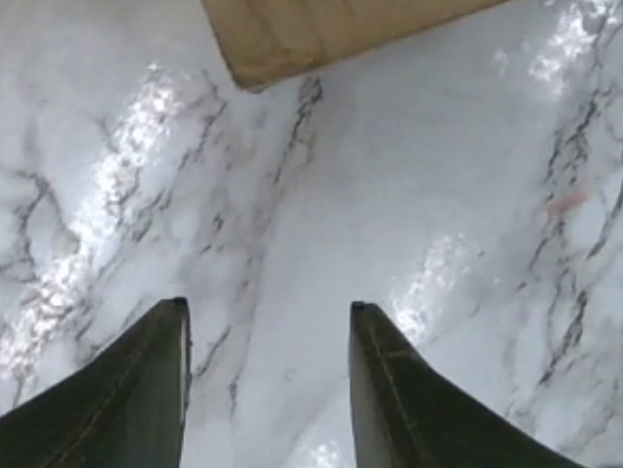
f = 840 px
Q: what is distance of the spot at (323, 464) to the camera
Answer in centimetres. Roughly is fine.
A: 25 centimetres
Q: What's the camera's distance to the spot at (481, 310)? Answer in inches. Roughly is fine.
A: 10 inches
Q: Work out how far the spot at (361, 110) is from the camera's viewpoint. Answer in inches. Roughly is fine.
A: 9 inches
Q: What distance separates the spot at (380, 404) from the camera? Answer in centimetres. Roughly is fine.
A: 10 centimetres
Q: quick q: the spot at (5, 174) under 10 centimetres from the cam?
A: no
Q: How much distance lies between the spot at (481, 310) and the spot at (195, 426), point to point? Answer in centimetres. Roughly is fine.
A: 9 centimetres
